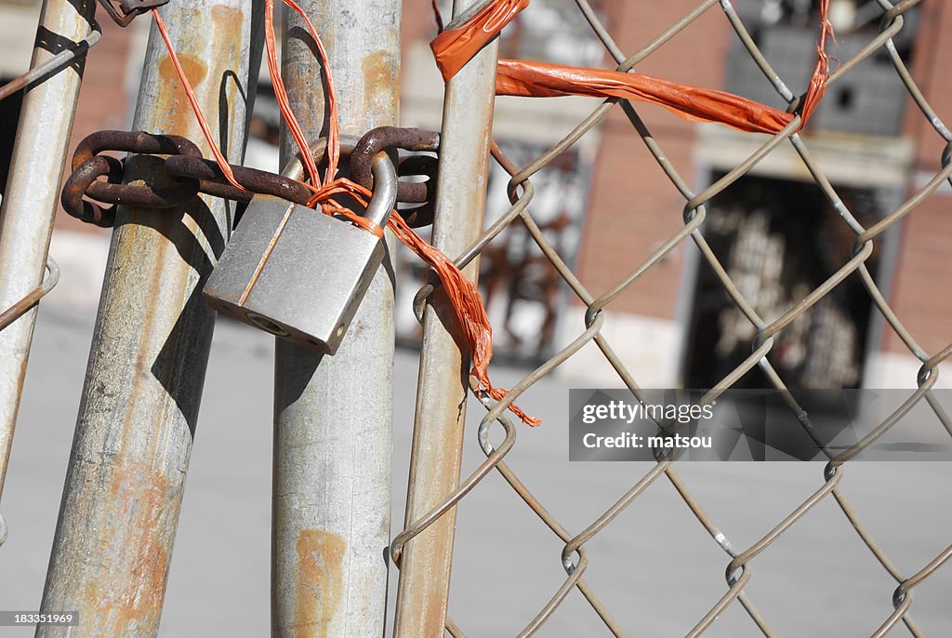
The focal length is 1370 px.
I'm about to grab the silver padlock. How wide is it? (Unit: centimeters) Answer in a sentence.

In reality, the silver padlock is 6.2 centimeters wide.

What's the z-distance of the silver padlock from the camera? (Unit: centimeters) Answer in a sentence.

From the viewpoint of this photo, the silver padlock is 51.5 centimeters away.

